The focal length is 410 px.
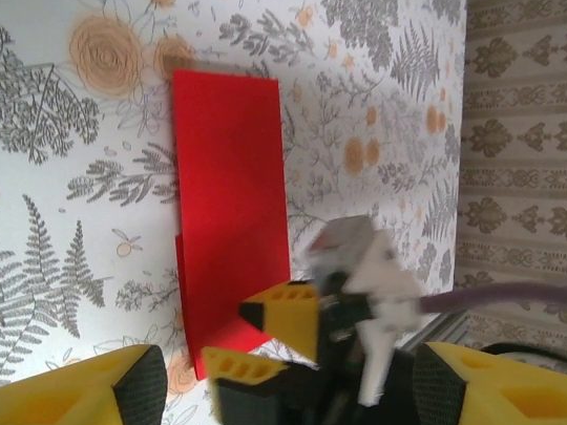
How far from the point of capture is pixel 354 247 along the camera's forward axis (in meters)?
0.179

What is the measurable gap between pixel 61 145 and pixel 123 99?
1.68 inches

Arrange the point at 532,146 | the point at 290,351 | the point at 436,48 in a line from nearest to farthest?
the point at 290,351, the point at 436,48, the point at 532,146

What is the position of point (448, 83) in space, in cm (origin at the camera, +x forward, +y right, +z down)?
(61.4, 24.9, -19.5)

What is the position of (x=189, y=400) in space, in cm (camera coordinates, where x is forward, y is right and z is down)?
(27.6, -6.4, 12.8)

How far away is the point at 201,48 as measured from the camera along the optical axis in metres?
0.259

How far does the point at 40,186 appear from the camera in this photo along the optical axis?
0.637ft

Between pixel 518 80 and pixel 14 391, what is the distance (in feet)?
2.698

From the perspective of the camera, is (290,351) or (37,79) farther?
(290,351)

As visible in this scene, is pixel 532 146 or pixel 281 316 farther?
pixel 532 146

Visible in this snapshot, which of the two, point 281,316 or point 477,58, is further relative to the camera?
point 477,58

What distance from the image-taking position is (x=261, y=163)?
0.984ft

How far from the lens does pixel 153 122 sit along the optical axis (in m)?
0.238

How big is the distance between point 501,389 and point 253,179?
0.787ft

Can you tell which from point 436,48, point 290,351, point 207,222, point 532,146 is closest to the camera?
point 207,222

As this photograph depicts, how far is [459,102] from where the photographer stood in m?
0.656

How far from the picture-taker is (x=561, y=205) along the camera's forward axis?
26.74 inches

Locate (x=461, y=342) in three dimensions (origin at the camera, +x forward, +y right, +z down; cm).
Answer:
(77.5, 33.9, 24.8)

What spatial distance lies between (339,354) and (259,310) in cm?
7.6

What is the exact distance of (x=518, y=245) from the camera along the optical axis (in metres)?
0.727

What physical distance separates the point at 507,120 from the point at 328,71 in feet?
1.648

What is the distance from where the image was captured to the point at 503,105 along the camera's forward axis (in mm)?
722

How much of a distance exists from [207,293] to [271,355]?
105 millimetres
